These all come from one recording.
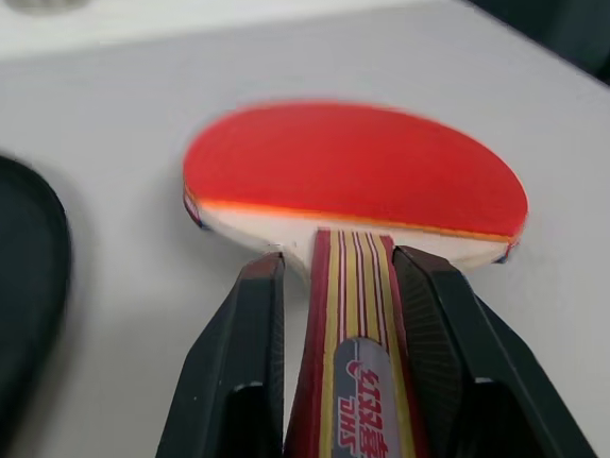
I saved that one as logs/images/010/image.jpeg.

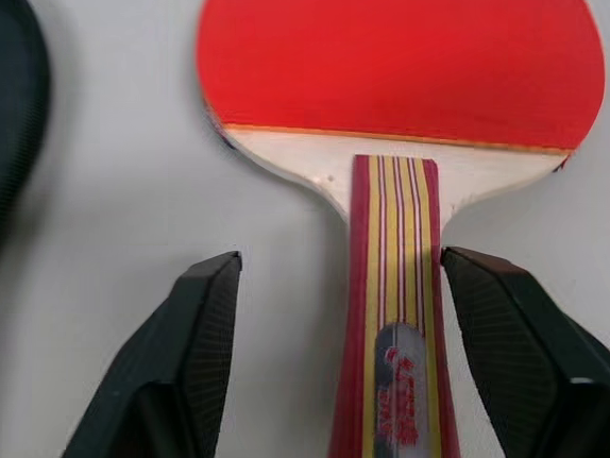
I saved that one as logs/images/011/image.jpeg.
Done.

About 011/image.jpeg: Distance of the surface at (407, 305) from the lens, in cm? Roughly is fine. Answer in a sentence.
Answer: It's about 10 cm away.
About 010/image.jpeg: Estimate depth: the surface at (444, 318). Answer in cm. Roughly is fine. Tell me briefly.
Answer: Estimated at 7 cm.
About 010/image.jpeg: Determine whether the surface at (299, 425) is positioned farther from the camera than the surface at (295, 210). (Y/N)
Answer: N
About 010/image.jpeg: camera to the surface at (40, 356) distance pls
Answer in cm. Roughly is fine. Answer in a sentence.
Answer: The depth is 16 cm.
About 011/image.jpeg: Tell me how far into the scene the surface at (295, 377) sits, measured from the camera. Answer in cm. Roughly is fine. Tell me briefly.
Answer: Roughly 11 cm from the viewpoint.
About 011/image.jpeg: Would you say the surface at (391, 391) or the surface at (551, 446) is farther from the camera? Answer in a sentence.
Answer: The surface at (391, 391) is more distant.
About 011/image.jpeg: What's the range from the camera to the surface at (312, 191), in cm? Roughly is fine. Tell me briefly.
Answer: About 14 cm from the camera.
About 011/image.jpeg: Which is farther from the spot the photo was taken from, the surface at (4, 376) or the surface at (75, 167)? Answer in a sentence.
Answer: My answer is the surface at (75, 167).
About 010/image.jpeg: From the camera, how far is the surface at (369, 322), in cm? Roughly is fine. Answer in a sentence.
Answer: It's 9 cm away.
